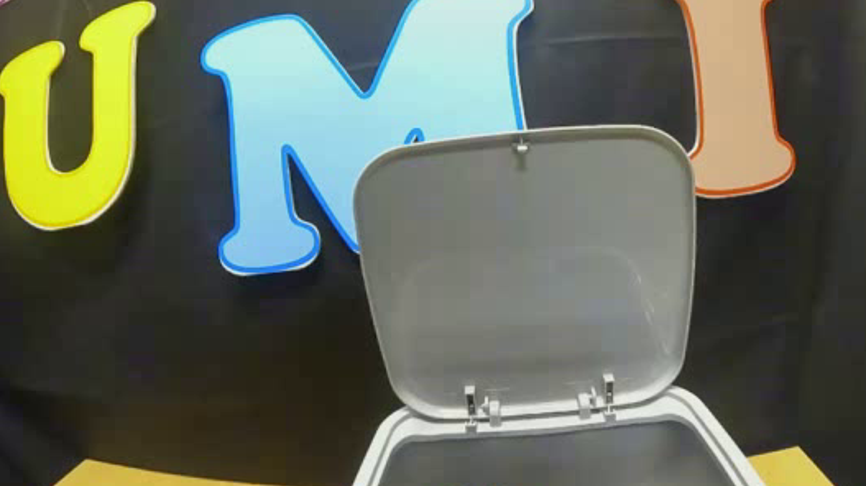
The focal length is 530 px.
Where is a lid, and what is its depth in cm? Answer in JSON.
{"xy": [525, 229], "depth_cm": 29.3}
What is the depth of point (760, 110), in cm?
48.3
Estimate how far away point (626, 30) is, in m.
0.47
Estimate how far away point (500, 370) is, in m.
0.33
